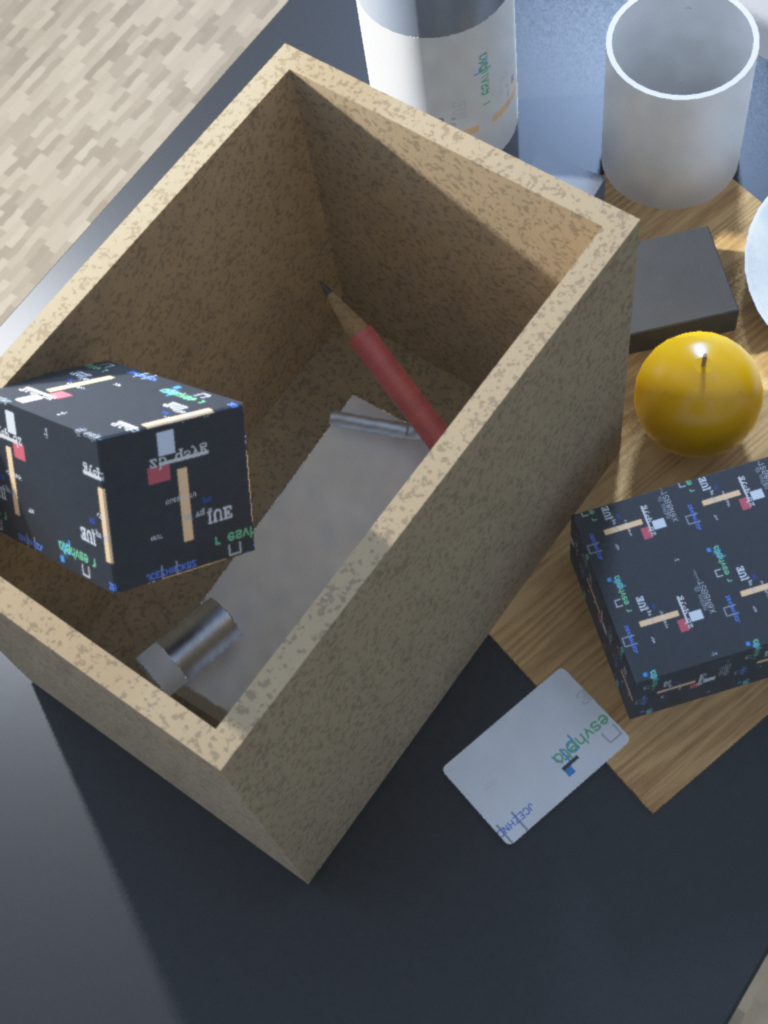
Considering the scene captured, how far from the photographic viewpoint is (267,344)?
82.5 cm

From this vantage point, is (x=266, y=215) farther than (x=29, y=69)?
No

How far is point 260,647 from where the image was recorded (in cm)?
75.9

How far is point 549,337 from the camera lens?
62.0 centimetres

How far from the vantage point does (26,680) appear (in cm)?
81.9

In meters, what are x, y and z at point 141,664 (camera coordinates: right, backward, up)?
(-0.122, -0.733, -0.077)

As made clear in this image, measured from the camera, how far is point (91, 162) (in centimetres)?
199.7

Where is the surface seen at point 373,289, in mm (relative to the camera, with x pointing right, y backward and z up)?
(-6, -840, 129)

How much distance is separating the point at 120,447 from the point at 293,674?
0.363ft

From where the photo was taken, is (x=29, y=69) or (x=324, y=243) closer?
(x=324, y=243)

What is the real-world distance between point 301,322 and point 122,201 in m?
0.191

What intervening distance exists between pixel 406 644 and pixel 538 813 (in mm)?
140

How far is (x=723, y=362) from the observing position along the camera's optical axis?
78.3cm

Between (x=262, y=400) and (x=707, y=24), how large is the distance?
348 mm

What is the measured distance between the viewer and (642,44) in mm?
886

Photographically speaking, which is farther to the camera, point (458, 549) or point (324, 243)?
point (324, 243)

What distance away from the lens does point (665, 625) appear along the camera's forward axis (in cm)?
72.9

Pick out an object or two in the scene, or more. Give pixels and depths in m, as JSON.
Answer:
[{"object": "box", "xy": [123, 474], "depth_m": 0.566}, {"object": "card", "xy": [535, 755], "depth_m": 0.766}]
